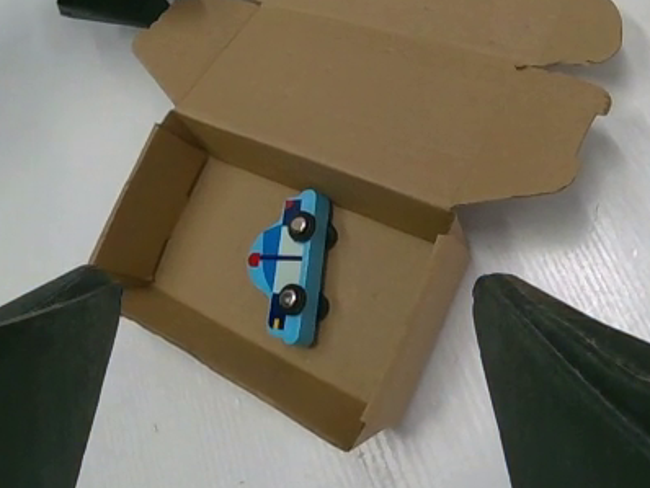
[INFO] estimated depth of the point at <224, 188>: 15.1 inches
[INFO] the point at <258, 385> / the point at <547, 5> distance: 9.2 inches
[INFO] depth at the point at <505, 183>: 10.7 inches
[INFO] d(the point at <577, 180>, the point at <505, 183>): 2.3 inches
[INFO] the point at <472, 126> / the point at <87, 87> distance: 11.5 inches
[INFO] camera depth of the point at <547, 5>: 12.3 inches
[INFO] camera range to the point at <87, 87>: 17.7 inches
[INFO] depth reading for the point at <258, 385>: 12.2 inches
